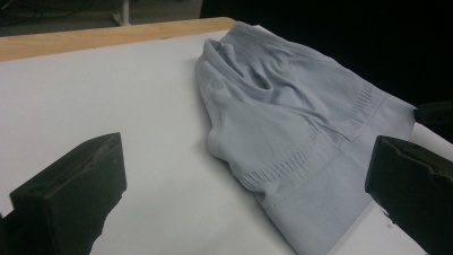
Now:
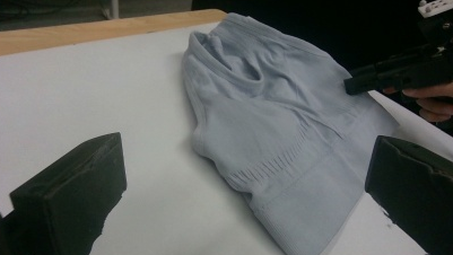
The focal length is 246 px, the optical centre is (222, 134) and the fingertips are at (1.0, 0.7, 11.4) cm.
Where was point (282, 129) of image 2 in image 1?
[293, 133]
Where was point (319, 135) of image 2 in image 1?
[328, 139]
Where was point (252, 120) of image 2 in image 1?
[264, 124]
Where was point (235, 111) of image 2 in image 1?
[247, 115]
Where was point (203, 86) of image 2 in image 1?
[218, 90]
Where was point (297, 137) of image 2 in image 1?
[308, 139]
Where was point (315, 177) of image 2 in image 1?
[326, 178]
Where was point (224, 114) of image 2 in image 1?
[238, 117]
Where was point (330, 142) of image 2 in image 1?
[339, 145]
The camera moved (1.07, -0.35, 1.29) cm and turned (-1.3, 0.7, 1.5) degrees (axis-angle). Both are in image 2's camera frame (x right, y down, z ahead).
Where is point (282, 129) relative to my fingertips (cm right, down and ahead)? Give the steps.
Same point in image 1: (293, 133)
Lens distortion: small
Without the rotation = (293, 133) rotated by (1.3, -0.7, -1.5) degrees = (290, 126)
Shift in x = 290 − 282 = 8 px, too small to triangulate
Estimated depth ≈ 28.4 cm
Right of the camera = (x − centre x) × depth ÷ focal length = (282 − 222) × 28.4 ÷ 246 = 6.9 cm
Down from the camera = (y − centre y) × depth ÷ focal length = (129 − 134) × 28.4 ÷ 246 = -0.6 cm
Offset = (right, down, depth) − fingertips = (6.9, -0.6, 28.4) − (1.0, 0.7, 11.4) = (5.9, -1.3, 17.0) cm
Would the fingertips close on that exact spot? no
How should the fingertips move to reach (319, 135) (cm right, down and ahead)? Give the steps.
Same point in image 1: (328, 139)
Lens distortion: small
Without the rotation = (328, 139) rotated by (1.3, -0.7, -1.5) degrees = (324, 131)
Shift in x = 324 − 319 = 5 px, too small to triangulate
Estimated depth ≈ 30.3 cm
Right of the camera = (x − centre x) × depth ÷ focal length = (319 − 222) × 30.3 ÷ 246 = 11.9 cm
Down from the camera = (y − centre y) × depth ÷ focal length = (135 − 134) × 30.3 ÷ 246 = 0.1 cm
Offset = (right, down, depth) − fingertips = (11.9, 0.1, 30.3) − (1.0, 0.7, 11.4) = (10.9, -0.6, 18.9) cm
Would the fingertips close on that exact spot? no
